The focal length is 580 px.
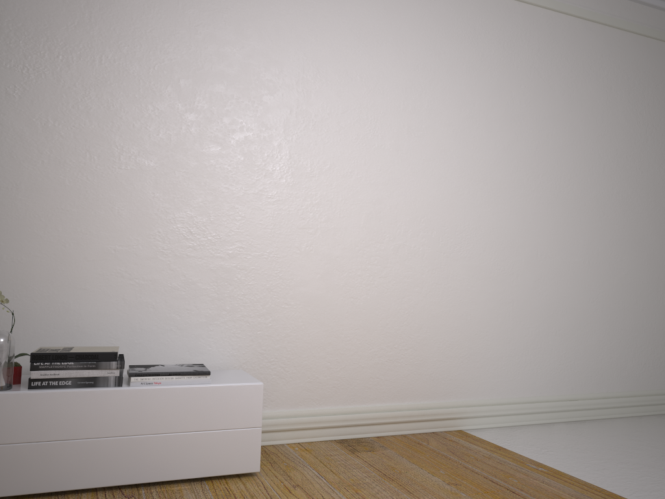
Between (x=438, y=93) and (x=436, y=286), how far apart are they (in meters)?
1.24

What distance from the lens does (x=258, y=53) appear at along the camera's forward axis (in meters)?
3.25

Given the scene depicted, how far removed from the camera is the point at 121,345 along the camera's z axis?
2.89m

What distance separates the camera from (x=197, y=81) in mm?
3110

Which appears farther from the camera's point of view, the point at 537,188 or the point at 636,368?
the point at 636,368

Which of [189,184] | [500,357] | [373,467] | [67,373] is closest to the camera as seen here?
[67,373]

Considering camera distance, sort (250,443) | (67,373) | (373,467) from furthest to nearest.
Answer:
(373,467) → (250,443) → (67,373)

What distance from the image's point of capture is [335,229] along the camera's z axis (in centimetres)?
338

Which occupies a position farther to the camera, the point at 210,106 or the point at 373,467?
the point at 210,106

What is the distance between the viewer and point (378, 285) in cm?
347

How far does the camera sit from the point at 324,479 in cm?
260

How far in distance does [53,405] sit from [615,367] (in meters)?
3.64

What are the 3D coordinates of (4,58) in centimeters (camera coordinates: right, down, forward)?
(-168, -92, 275)

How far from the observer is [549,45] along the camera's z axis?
13.5 ft

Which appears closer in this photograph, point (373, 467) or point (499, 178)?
point (373, 467)

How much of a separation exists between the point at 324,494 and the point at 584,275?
259 cm

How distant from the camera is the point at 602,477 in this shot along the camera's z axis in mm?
2796

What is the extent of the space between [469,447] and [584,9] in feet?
10.6

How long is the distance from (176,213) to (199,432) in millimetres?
1147

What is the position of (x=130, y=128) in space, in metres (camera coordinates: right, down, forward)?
(-1.16, -0.63, 2.96)

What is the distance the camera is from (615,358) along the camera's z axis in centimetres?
419

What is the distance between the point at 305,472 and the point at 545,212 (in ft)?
7.93

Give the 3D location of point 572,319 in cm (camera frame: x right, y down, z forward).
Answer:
(153, 49, 405)
